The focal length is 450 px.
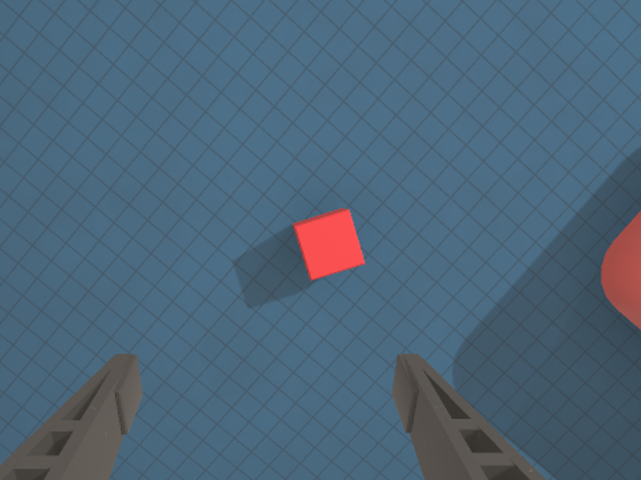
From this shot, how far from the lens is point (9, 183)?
0.777 ft

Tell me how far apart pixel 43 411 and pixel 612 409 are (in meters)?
0.342

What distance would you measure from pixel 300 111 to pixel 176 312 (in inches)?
5.33

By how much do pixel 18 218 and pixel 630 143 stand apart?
0.349m

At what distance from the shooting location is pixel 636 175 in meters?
0.272

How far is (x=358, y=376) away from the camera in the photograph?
0.877 feet

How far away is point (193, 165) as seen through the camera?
0.809 feet

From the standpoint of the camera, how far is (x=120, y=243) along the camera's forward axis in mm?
246

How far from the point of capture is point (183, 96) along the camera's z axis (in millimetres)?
243

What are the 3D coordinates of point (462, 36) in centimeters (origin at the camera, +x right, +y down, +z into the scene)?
(7.6, -11.1, 25.5)

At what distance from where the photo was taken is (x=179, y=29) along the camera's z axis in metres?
0.239

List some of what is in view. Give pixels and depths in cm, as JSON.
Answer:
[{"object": "cube", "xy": [329, 243], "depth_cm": 22.9}]

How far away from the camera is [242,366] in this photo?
0.260 meters

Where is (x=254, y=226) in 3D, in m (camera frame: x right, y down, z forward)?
(-0.039, -0.008, 0.253)
